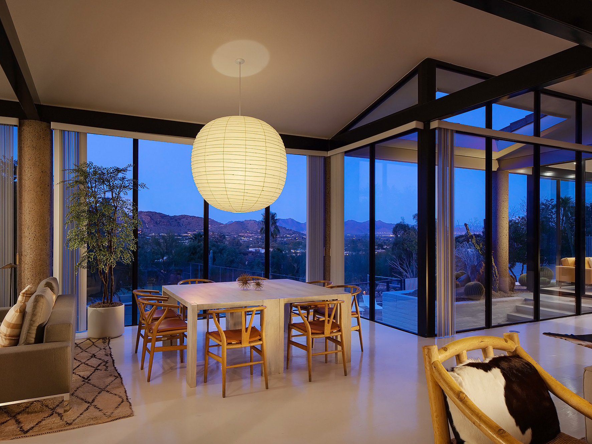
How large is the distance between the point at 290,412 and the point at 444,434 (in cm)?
176

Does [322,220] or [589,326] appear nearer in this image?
[589,326]

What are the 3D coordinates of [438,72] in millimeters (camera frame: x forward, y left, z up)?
(5398, -1888, 1981)

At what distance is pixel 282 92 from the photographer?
18.8 feet

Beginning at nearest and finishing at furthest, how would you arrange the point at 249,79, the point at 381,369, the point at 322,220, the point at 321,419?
the point at 321,419 < the point at 381,369 < the point at 249,79 < the point at 322,220

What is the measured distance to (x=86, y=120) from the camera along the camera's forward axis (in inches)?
220

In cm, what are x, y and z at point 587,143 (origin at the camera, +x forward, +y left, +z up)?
(635, -452, 122)

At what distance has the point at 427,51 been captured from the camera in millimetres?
5167

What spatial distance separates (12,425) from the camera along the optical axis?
2870 millimetres

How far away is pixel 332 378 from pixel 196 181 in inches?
89.1

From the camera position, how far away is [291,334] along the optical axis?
4.97m

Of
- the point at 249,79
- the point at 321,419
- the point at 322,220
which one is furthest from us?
the point at 322,220

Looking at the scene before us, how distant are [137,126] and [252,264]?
2.82 metres

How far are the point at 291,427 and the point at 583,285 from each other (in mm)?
5855

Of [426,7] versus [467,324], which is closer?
[426,7]

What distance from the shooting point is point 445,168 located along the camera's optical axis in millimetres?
5327

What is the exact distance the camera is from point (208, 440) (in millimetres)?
2663

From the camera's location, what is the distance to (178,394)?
135 inches

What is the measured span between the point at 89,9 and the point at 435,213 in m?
4.53

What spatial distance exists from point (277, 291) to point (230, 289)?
54 cm

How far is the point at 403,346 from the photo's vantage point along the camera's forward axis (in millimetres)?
4940

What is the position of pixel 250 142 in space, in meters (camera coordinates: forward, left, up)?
(3.60, 0.40, 0.70)

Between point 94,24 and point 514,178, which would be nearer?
point 94,24
